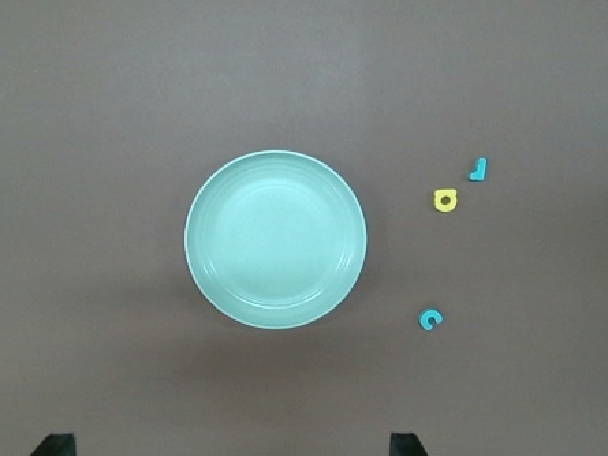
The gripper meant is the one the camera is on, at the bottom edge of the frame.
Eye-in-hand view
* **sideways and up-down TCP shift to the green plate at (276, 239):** Right: 0.019 metres and up: 0.030 metres
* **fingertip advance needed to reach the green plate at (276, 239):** 0.436 metres
